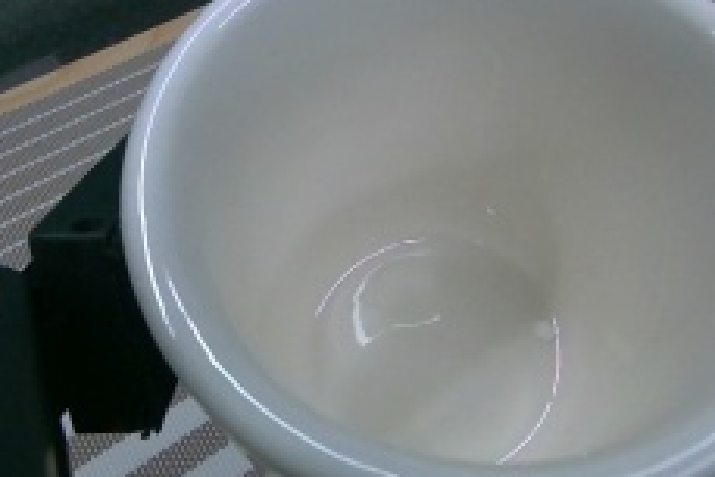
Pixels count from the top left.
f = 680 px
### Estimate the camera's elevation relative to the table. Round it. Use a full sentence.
The camera is 9 inches above the table.

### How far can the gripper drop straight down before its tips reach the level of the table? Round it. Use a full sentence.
To bring its tips level with the table, the hand must descend 6 inches.

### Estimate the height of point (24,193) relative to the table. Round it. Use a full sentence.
Relative to the table, the height of point (24,193) is 0 inches.

